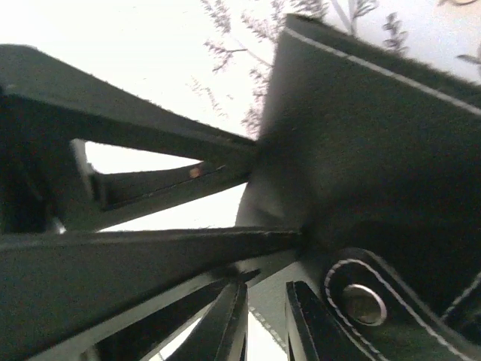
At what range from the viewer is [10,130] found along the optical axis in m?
0.084

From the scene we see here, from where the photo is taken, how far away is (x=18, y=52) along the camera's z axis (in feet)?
0.277

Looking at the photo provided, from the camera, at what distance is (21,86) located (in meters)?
0.078

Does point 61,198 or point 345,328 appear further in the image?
point 61,198

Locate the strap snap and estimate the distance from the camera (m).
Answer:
[363,302], 0.070 m

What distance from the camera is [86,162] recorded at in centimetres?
10.9

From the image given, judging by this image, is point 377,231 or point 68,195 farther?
point 68,195

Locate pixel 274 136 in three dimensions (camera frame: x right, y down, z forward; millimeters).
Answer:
(10, -13, 97)

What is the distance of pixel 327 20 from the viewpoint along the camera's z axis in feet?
0.298

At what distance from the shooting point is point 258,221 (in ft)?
0.374

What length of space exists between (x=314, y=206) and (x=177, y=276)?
0.136 ft

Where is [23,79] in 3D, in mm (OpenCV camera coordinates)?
(-51, -24, 80)

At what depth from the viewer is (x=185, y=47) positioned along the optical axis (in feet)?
0.509

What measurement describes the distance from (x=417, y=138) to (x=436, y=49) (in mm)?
26

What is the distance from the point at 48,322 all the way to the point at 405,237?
6.6 centimetres

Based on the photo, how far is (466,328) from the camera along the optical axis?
0.207 feet

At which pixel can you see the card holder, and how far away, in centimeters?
(410, 150), 6.1 centimeters

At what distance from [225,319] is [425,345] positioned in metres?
0.041

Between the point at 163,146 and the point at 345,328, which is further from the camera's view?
the point at 163,146
